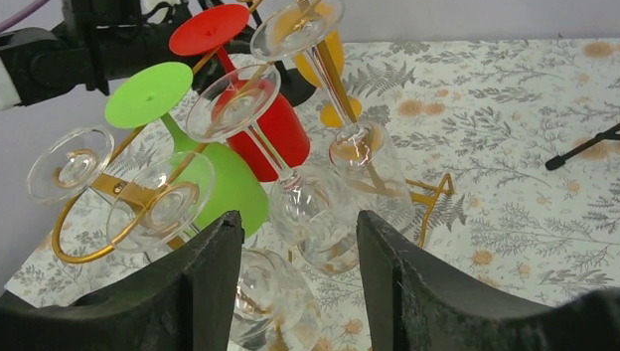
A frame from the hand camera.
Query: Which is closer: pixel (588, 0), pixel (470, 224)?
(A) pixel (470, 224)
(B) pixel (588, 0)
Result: A
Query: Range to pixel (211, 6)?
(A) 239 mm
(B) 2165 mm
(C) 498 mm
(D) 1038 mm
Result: C
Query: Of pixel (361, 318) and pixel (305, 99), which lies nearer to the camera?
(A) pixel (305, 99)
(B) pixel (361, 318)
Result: B
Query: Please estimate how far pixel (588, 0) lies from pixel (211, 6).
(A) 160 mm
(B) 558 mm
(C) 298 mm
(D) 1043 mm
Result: B
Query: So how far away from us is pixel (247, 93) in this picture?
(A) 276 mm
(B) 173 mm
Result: A
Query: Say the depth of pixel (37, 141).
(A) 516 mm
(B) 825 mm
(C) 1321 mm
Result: B
